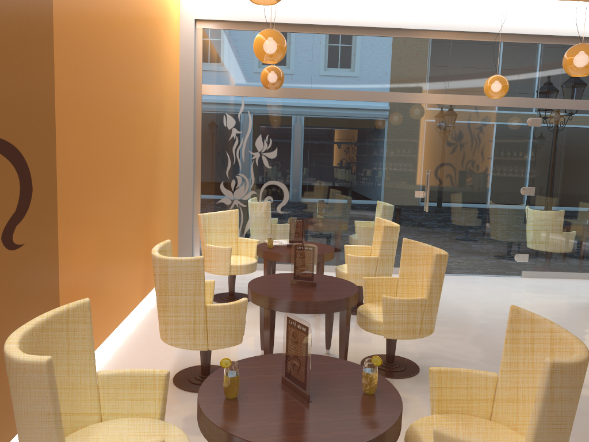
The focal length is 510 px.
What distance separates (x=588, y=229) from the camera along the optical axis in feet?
25.0

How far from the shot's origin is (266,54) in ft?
14.4

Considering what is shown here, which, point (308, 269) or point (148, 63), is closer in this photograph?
point (308, 269)

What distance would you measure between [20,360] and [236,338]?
2009 millimetres

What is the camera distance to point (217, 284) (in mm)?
6625

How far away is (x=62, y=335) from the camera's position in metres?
2.19

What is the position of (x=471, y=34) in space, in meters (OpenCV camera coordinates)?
(2.49, -2.62, 7.20)

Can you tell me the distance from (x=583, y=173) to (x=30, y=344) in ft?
25.4

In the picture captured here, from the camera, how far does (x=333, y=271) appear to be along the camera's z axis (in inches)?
298

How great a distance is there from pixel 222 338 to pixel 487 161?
5.41 meters

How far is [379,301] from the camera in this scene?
4.42 meters

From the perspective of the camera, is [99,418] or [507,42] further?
[507,42]

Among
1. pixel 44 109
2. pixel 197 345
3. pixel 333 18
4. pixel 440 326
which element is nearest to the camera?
pixel 44 109

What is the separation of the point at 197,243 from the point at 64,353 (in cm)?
528

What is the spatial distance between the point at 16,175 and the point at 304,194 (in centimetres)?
496

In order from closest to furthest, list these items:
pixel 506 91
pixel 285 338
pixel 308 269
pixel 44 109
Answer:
pixel 285 338 → pixel 44 109 → pixel 308 269 → pixel 506 91

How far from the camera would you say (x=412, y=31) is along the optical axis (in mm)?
7165

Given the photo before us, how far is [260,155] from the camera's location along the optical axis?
733 centimetres

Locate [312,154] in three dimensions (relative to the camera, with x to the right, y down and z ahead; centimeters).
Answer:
(26, -96, 735)

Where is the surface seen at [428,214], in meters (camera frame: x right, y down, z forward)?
(1.97, -0.09, 7.52)

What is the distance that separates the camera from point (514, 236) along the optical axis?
7.59m

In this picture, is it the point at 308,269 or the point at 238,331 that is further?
the point at 308,269

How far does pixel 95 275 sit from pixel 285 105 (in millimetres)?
4110
